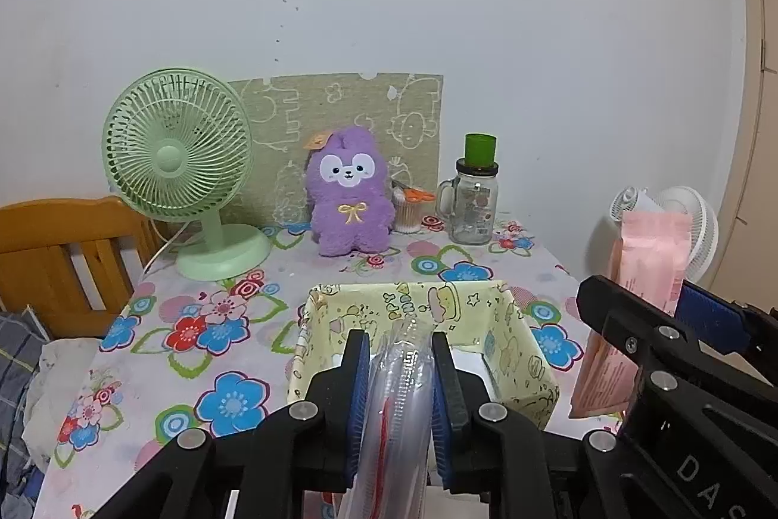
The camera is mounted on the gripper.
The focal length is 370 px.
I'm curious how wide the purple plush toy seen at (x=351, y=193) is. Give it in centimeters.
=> 12.9 centimeters.
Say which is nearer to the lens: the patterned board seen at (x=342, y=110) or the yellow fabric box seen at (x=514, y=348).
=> The yellow fabric box.
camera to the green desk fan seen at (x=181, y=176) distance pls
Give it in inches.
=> 15.6 inches.
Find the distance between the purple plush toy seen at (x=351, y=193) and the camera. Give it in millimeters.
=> 566 millimeters.
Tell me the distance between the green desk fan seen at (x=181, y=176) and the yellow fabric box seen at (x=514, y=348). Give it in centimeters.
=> 42.0 centimeters.
